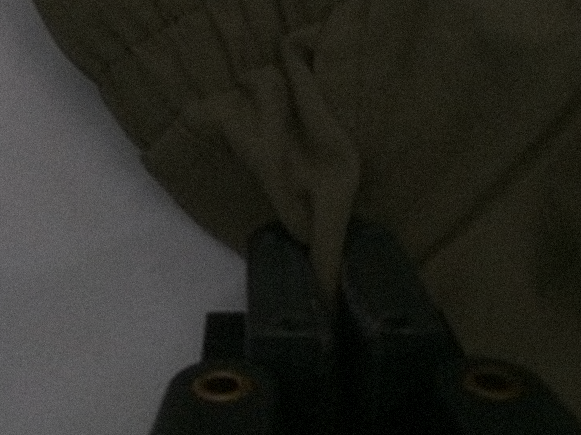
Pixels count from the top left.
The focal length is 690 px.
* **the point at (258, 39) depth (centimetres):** 11.0
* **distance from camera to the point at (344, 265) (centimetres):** 9.1
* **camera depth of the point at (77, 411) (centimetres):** 10.7
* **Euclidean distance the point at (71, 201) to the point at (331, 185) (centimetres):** 4.8
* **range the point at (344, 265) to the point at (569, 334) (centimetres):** 3.7
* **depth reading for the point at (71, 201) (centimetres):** 11.7
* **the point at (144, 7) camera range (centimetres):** 10.4
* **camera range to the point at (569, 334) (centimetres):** 10.3
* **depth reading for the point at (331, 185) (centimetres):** 9.6
